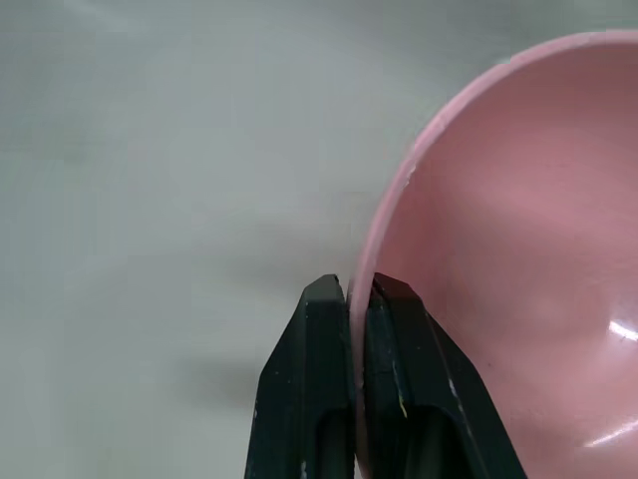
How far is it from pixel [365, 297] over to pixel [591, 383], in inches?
4.1

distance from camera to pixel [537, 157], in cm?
10.5

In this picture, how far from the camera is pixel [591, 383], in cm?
12.6

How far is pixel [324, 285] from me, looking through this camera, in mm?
79

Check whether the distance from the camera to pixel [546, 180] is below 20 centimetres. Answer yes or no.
Yes.

